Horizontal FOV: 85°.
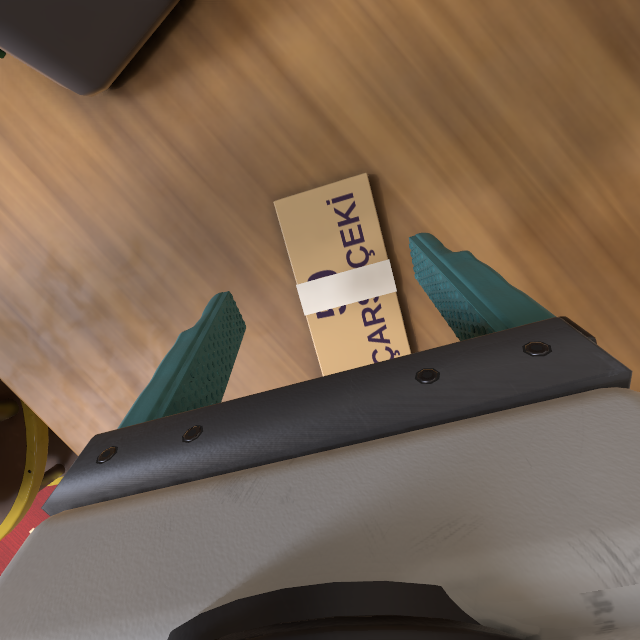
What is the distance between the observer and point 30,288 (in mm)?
288

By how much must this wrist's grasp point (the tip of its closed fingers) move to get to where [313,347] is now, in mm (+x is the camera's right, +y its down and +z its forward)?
(-7, 41, 92)

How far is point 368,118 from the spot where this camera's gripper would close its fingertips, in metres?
0.142

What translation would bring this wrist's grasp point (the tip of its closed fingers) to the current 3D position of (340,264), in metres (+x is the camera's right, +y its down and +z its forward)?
(0.014, -0.022, 0.070)

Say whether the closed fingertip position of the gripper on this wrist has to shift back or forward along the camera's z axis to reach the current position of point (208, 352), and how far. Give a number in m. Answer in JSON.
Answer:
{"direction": "back", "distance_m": 0.043}

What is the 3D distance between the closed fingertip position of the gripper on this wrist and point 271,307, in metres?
0.098

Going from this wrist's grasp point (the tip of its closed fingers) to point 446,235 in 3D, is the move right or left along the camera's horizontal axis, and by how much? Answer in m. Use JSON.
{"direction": "right", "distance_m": 0.092}

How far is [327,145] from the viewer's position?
25.1cm

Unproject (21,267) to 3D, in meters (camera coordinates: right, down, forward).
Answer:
(-0.247, -0.043, 0.286)

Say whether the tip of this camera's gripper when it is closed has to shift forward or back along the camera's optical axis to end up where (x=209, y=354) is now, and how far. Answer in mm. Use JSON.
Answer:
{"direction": "back", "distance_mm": 44}

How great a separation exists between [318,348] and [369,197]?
0.117m

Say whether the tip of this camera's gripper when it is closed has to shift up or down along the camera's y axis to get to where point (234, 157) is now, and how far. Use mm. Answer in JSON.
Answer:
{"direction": "up", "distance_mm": 102}

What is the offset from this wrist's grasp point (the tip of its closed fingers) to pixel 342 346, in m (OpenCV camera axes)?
(0.016, 0.039, 0.080)

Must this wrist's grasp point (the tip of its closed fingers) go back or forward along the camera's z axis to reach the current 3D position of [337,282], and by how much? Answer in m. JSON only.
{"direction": "forward", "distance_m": 0.072}

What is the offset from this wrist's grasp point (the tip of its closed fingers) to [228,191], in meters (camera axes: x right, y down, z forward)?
(-0.071, -0.079, 0.077)

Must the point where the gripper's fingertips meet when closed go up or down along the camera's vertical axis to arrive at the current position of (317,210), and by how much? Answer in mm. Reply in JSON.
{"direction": "up", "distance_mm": 60}

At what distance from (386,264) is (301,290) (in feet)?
0.215

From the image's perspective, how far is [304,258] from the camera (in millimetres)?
256

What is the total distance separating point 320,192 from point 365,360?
128 mm

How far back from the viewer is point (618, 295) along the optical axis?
25.1cm
